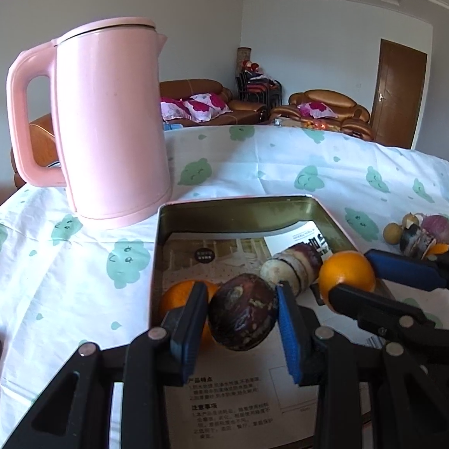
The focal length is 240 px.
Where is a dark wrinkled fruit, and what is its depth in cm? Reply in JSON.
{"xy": [244, 307], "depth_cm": 10.3}
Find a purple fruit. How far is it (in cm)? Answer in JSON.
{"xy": [438, 226], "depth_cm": 21.1}
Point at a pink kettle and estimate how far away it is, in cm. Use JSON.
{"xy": [102, 69], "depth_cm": 15.4}
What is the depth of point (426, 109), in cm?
275.5
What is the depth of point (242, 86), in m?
3.590
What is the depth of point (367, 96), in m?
3.201
